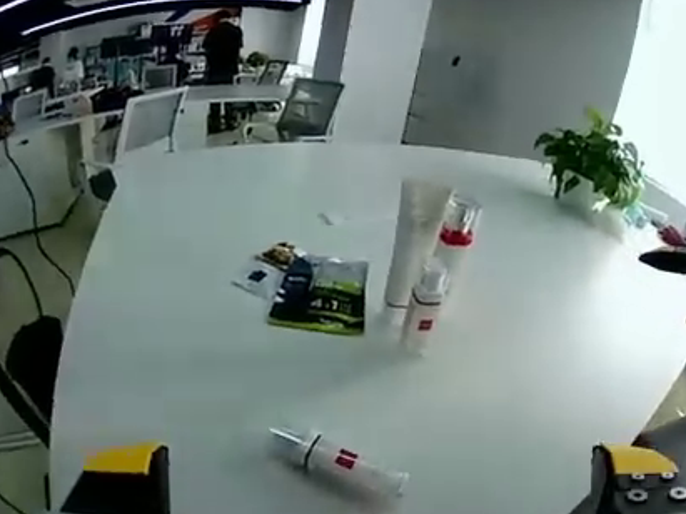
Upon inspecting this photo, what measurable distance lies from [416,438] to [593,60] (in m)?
2.931

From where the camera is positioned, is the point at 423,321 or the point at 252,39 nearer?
the point at 423,321

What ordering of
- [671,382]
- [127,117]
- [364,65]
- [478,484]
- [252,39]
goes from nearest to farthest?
1. [478,484]
2. [671,382]
3. [127,117]
4. [364,65]
5. [252,39]

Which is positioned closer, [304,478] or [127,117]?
[304,478]

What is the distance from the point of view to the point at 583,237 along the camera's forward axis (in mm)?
800

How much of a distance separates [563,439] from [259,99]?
8.466 ft

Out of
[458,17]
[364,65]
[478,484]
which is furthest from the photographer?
[458,17]

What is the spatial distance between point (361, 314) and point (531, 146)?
2816mm

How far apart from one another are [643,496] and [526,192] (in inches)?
45.58

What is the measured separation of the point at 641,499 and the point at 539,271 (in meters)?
0.627

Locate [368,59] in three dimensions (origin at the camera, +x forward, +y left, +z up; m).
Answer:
(2.616, -0.163, 1.661)

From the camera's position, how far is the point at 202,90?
2557 millimetres

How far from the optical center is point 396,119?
3.024 metres

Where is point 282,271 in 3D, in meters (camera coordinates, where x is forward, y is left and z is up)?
(0.502, 0.087, -0.019)

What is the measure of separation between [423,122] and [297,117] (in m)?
1.994

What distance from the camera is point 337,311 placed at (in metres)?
0.440

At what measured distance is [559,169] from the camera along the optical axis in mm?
953

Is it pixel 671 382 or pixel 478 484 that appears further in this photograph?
pixel 671 382

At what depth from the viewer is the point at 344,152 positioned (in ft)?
3.545

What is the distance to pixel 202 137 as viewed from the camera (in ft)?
7.261

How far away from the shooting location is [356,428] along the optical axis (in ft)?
0.992

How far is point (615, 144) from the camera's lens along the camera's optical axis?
0.838 meters

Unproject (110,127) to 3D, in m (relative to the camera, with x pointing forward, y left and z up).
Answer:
(4.304, 3.605, 2.056)
